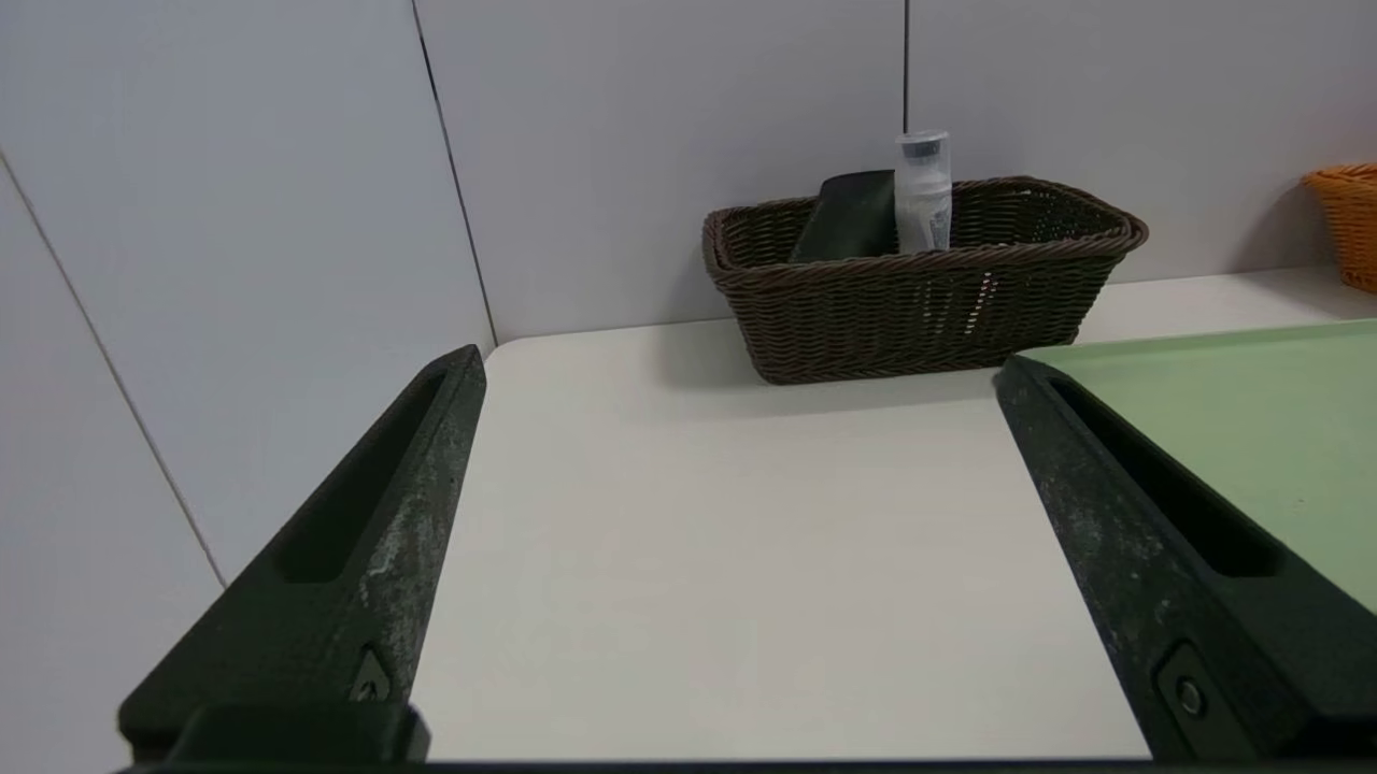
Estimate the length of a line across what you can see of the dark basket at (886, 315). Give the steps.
Actual size ≈ 25.5 cm
Opposite edges: (727, 299), (1121, 259)
Apparent size = √((1121 - 727)² + (299 - 259)²) = 396 px
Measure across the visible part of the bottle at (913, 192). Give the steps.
Actual size ≈ 3.8 cm
Opposite edges: (894, 192), (950, 192)
Apparent size = 950 - 894 = 56 px
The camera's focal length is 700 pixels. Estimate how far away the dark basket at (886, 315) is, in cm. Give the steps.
Distance = focal length · actual size / apparent size = 700 · 25.5 / 396 = 45.1 cm
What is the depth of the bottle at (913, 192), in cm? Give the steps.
Distance = focal length · actual size / apparent size = 700 · 3.8 / 56 = 47.5 cm
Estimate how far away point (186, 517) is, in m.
0.306
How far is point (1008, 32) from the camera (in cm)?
55.4
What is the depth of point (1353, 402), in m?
0.405
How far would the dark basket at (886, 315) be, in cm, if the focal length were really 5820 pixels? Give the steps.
Distance = focal length · actual size / apparent size = 5820 · 25.5 / 396 = 374.8 cm
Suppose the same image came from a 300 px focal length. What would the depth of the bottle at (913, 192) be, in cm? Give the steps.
Distance = focal length · actual size / apparent size = 300 · 3.8 / 56 = 20.4 cm
